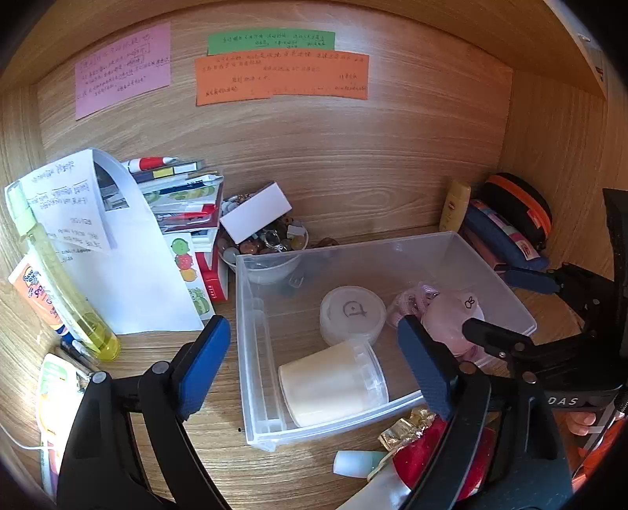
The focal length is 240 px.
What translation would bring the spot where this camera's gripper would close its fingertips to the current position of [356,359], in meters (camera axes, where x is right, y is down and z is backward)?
(0.027, 0.034, -0.015)

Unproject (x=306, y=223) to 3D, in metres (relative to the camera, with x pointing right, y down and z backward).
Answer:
(-0.012, -0.045, -0.345)

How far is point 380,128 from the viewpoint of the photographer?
28.7 cm

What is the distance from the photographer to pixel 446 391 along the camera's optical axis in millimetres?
61

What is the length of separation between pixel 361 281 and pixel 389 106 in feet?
0.768

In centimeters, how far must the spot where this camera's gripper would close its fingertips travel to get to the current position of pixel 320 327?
10.4

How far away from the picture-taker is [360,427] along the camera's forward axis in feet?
0.531

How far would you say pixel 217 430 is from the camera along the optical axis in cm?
15.3

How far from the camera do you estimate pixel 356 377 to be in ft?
0.456

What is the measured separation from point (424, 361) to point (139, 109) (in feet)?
1.125

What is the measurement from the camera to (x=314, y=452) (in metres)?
0.145

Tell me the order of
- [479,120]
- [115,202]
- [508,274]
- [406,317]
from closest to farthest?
[406,317]
[115,202]
[508,274]
[479,120]

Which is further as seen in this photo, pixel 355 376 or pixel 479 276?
pixel 479 276

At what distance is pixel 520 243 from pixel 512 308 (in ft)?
0.534

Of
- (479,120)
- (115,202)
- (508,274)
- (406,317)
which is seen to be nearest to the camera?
(406,317)

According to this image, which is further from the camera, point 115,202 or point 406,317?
point 115,202

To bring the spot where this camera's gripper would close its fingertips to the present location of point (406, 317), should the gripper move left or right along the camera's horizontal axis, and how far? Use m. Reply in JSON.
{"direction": "right", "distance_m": 0.043}

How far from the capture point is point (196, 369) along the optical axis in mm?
75

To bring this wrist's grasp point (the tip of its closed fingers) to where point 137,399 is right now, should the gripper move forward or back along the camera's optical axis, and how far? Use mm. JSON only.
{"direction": "back", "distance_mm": 75}

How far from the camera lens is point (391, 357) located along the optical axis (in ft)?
0.707

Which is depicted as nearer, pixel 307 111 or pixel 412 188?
pixel 307 111

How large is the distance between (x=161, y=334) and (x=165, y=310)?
4.3 centimetres

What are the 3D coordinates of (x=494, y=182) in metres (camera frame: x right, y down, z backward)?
(0.321, -0.128, -0.330)

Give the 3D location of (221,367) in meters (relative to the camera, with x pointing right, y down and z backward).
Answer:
(-0.090, 0.110, -0.204)

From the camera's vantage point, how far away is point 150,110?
194mm

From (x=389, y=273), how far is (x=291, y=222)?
0.133 metres

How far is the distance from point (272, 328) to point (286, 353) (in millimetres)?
34
